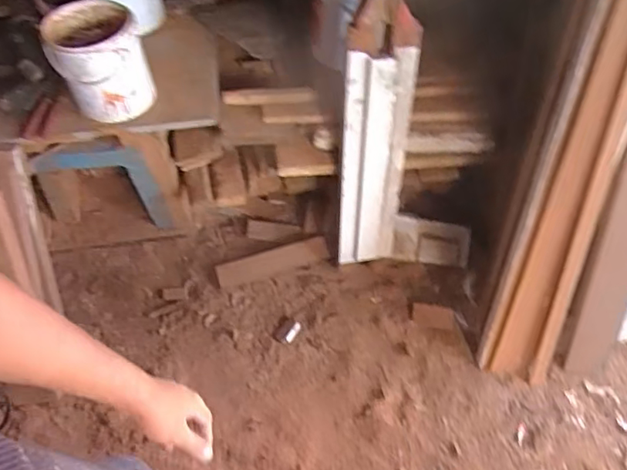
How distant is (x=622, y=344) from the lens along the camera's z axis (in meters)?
1.51

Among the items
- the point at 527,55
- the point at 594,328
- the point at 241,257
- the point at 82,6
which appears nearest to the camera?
the point at 82,6

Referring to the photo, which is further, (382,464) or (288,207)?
(288,207)

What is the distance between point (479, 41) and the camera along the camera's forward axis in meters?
1.32

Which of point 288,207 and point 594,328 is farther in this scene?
point 288,207

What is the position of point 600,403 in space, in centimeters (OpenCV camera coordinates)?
(76.4, 44.8, 146.1)

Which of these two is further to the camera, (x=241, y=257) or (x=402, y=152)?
(x=241, y=257)

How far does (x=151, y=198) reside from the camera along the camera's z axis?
1535 mm

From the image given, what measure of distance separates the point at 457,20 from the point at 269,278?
85.8cm

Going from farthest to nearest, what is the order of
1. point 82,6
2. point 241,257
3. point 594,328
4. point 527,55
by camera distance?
1. point 241,257
2. point 594,328
3. point 527,55
4. point 82,6

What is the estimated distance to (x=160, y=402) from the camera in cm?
62.7

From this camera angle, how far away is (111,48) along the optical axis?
1.10 metres

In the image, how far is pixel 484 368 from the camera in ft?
4.80

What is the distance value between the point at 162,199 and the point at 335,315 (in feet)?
1.93

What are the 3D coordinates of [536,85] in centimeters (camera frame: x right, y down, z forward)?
(53.7, -36.0, 130.5)

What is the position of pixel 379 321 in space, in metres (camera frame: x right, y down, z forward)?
(0.187, 0.247, 1.566)

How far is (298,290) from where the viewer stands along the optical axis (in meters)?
1.60

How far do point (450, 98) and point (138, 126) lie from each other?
76.8 cm

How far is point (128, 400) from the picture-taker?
0.58 metres

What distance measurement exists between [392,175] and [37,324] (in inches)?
39.20

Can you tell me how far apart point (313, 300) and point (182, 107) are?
662 millimetres

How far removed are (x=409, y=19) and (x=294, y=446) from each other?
3.391ft

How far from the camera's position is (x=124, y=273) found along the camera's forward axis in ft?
5.21
